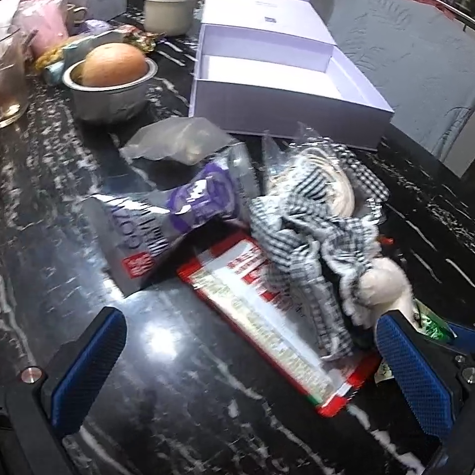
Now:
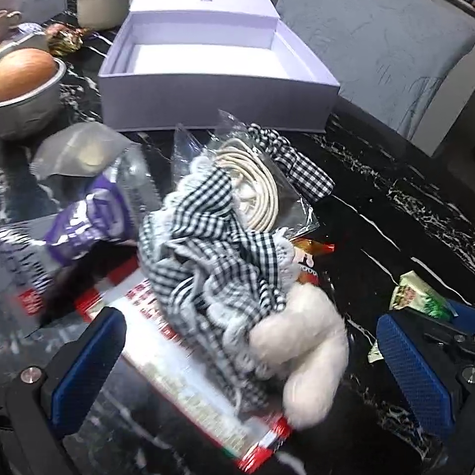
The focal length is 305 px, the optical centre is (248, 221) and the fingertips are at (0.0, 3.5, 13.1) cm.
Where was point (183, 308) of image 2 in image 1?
[306, 263]
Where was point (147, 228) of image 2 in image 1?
[260, 207]
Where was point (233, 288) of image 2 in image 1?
[340, 252]
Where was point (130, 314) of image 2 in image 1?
[231, 281]
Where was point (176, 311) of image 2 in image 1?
[300, 266]
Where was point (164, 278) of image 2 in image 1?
[284, 243]
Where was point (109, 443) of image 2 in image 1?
[205, 395]
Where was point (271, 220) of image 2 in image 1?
[349, 213]
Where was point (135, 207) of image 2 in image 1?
[238, 193]
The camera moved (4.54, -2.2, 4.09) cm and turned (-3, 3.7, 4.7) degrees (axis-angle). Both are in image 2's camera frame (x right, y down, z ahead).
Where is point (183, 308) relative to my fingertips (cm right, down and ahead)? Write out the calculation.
Match in image 1: (306, 263)
Lens distortion: small
With the camera's turn undone = (306, 263) rotated by (3, -3.7, -4.7) degrees = (288, 242)
Disparity in x = 288 - 183 = 105 px
Pixels from centre = 288 - 248 = 40 px
Depth = (focal length · move right - pixels from centre · move ahead) / disparity = (305 · 4.54 - 40 · 4.09) / 105 = (1384.7 - 163.6) / 105 = 1221.1 / 105 = 11.6 cm
Right of the camera ≈ -2.6 cm
Down from the camera ≈ 3.4 cm
From the fingertips = (right, down, depth) - fingertips = (-2.6, 3.4, 11.6) - (0.0, 3.5, 13.1) = (-2.6, -0.1, -1.5) cm
Between the fingers? maybe
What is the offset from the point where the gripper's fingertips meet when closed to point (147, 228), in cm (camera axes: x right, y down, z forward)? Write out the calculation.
Match in image 1: (260, 207)
Lens distortion: small
With the camera's turn undone = (260, 207) rotated by (3, -3.7, -4.7) degrees = (238, 191)
Disparity in x = 238 - 147 = 91 px
Pixels from centre = 238 - 248 = -10 px
Depth = (focal length · move right - pixels from centre · move ahead) / disparity = (305 · 4.54 - (-10) · 4.09) / 91 = (1384.7 - (-40.9)) / 91 = 1425.6 / 91 = 15.7 cm
Right of the camera ≈ -5.4 cm
Down from the camera ≈ 0.3 cm
From the fingertips = (right, down, depth) - fingertips = (-5.4, 0.3, 15.7) - (0.0, 3.5, 13.1) = (-5.4, -3.2, 2.6) cm
Between the fingers? no
